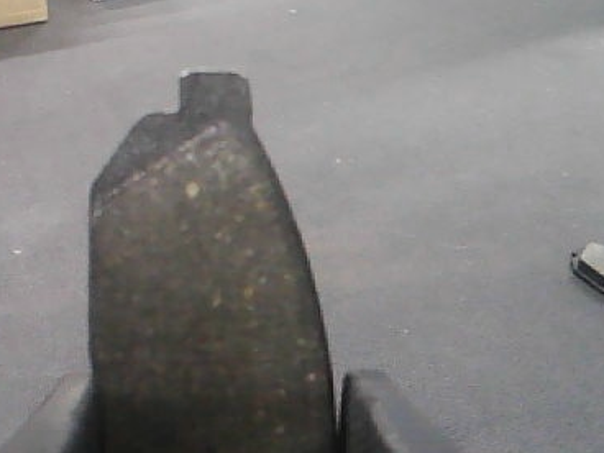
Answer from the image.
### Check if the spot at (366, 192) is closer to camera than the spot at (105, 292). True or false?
False.

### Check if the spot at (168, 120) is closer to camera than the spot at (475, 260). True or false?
True.

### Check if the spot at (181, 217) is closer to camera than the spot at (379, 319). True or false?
True.

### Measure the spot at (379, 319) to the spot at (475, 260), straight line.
94 millimetres.

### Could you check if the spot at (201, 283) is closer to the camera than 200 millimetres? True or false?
True.

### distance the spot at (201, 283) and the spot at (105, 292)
14 millimetres.

